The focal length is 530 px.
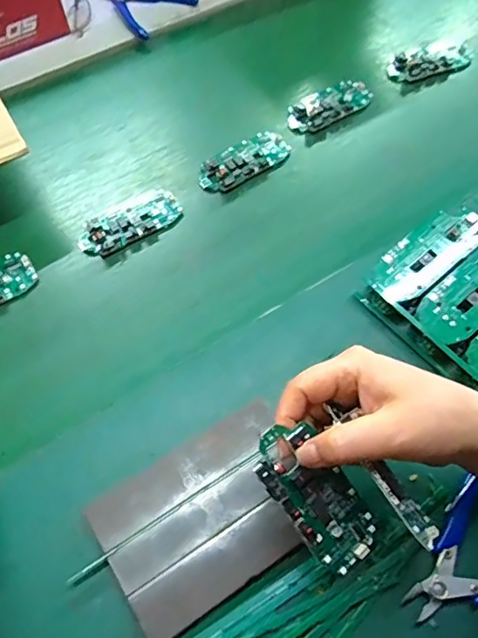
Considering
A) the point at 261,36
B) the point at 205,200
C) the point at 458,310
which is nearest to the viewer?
the point at 458,310

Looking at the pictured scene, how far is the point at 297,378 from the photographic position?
1.043 ft

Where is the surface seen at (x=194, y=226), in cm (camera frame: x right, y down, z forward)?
(-4.3, -8.8, 50.3)

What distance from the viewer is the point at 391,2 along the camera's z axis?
27.06 inches

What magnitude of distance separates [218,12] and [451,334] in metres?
0.51

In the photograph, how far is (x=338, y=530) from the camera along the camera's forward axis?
0.31 metres

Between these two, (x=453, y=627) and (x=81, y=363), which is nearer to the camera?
(x=453, y=627)

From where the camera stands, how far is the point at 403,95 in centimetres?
60.5

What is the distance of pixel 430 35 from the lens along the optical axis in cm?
64.9

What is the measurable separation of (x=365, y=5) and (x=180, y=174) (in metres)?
0.39

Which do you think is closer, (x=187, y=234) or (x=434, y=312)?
(x=434, y=312)

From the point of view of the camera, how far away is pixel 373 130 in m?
0.59

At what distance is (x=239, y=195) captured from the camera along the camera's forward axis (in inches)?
20.45

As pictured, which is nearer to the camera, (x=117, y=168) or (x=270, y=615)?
(x=270, y=615)

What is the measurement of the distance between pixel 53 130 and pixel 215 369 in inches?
12.92

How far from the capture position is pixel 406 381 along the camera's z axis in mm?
303

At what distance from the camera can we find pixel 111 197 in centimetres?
51.9

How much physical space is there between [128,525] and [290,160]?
0.38m

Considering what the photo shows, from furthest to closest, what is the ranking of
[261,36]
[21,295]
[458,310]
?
[261,36] → [21,295] → [458,310]

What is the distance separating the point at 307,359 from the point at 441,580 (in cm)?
17.8

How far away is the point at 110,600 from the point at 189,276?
265 millimetres

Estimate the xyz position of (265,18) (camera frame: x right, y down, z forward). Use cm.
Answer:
(3.4, -38.7, 68.8)

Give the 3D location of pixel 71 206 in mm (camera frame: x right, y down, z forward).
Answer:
(-164, -111, 516)
